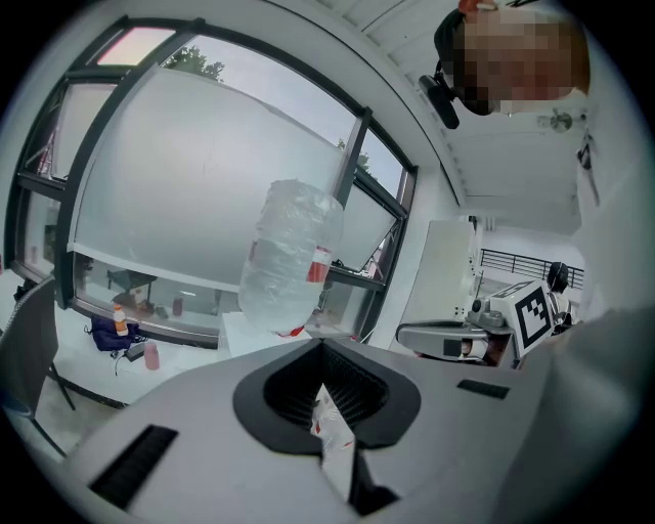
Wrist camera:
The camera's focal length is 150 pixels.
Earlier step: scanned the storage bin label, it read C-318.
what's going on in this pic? A fisheye wrist-camera view of a bright room, with a dark gripper in front, a big clear plastic jug by large frosted windows, and a person with a blurred face at the top right.
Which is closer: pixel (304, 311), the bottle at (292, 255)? The bottle at (292, 255).
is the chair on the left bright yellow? No, it's grey.
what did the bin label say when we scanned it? The bin label read C-318.
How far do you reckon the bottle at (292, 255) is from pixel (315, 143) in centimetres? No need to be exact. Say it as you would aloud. One hundred four centimetres.
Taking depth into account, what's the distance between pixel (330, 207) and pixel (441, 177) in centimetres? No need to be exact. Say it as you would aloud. Two hundred centimetres.
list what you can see gripper, large clear jug, windows, chair, dark blue bag, bottles, black-and-white marker, railing, person
